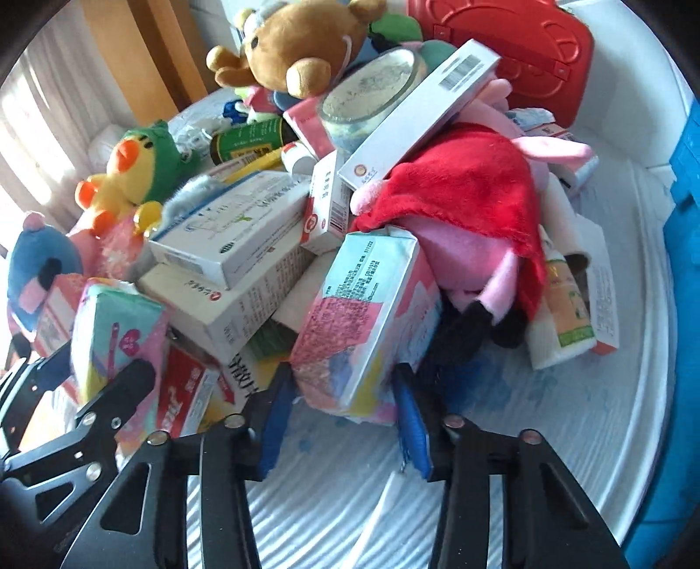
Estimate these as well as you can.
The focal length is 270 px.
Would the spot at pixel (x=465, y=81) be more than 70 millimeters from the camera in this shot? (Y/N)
Y

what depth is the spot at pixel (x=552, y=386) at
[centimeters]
Roughly 14.9 centimeters from the viewpoint.

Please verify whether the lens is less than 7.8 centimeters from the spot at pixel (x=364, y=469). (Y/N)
N

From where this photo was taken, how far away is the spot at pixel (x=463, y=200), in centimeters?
It's 9.8 centimeters away.

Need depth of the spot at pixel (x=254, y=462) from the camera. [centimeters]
Estimated at 6.2 centimeters.

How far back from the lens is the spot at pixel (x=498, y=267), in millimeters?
Estimated at 104 millimeters.

